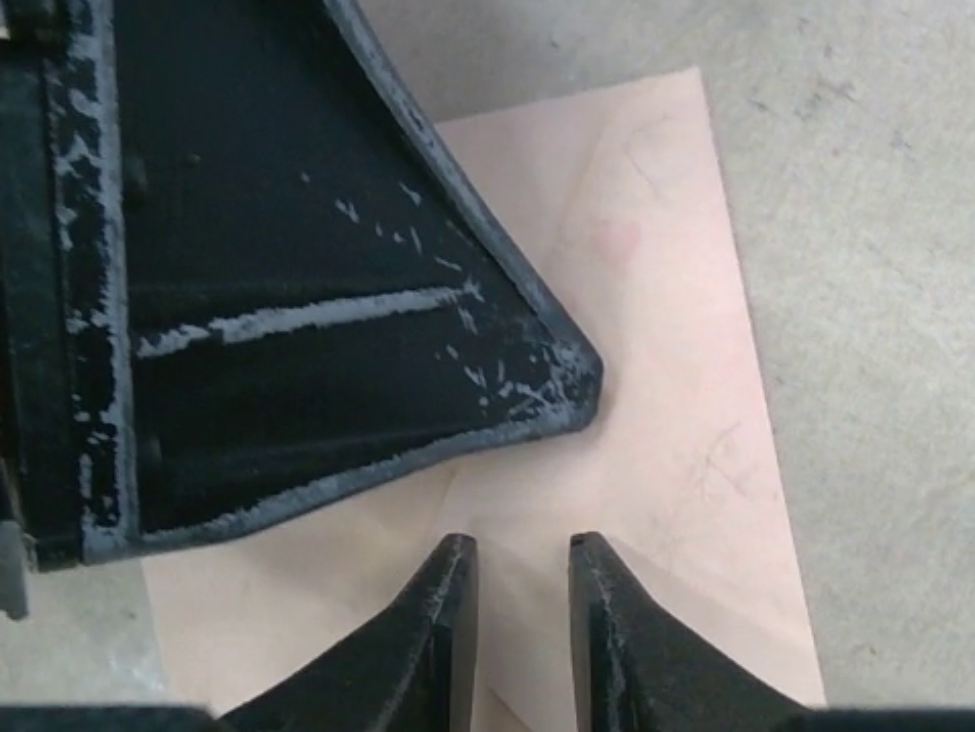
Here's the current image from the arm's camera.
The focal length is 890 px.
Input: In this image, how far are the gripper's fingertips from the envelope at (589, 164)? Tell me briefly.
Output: Approximately 7.9 centimetres.
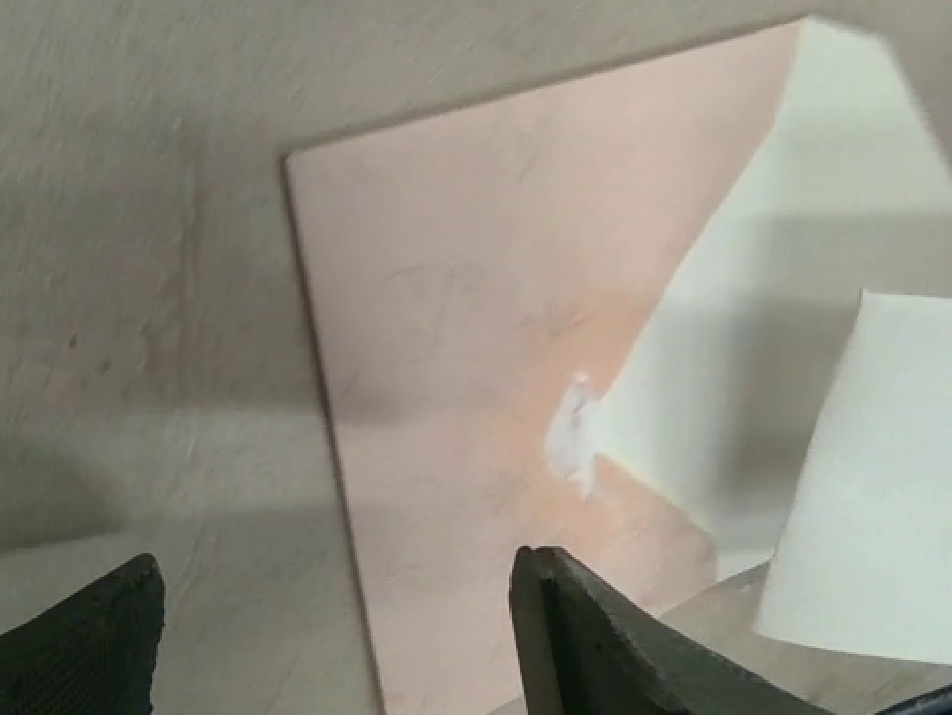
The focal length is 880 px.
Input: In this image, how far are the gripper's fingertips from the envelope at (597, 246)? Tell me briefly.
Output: Approximately 8.2 centimetres.
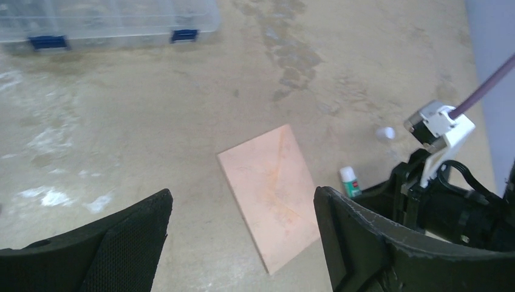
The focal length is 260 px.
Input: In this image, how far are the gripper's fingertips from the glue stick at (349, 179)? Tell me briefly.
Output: Approximately 25.6 centimetres.
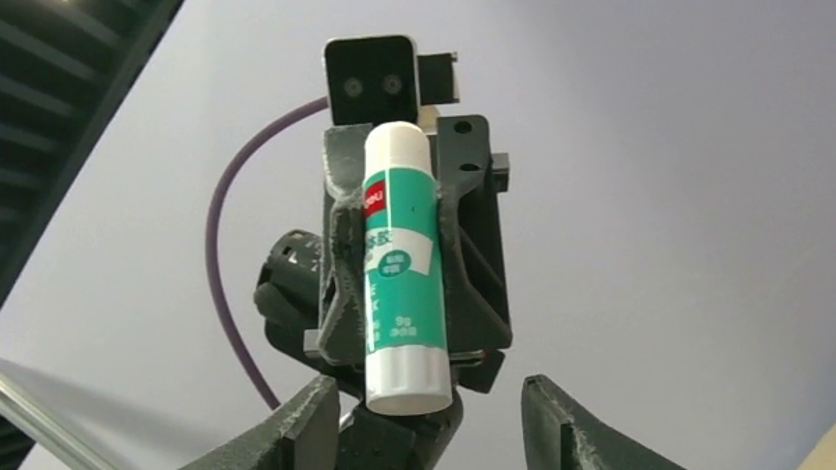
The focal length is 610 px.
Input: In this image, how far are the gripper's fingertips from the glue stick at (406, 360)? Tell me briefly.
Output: Approximately 2.3 centimetres.
